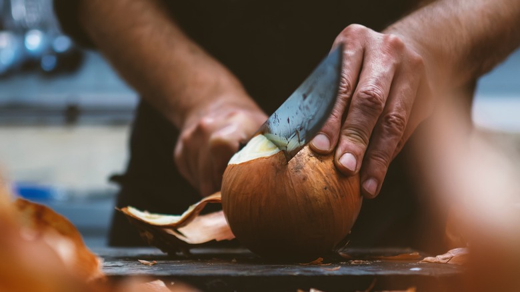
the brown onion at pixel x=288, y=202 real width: 10 cm.
